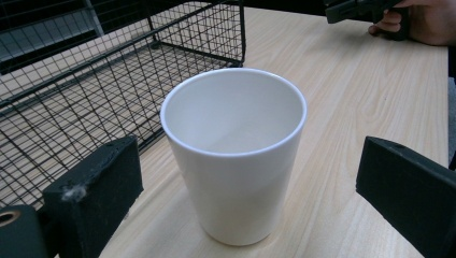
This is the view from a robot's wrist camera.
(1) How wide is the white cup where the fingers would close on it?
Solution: 0.062 m
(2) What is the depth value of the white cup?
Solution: 0.162 m
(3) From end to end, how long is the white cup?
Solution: 0.109 m
